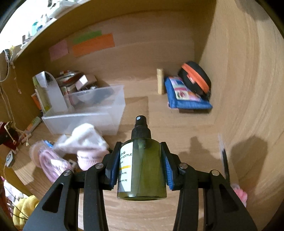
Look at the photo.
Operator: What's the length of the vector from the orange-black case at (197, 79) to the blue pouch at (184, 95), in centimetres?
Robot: 5.8
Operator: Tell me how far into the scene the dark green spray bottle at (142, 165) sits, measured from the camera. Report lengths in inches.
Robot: 3.0
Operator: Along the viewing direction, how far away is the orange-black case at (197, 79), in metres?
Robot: 0.257
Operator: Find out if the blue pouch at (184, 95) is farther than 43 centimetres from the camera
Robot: no
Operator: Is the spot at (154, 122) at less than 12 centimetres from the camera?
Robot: no
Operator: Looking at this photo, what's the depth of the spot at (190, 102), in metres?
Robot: 0.270
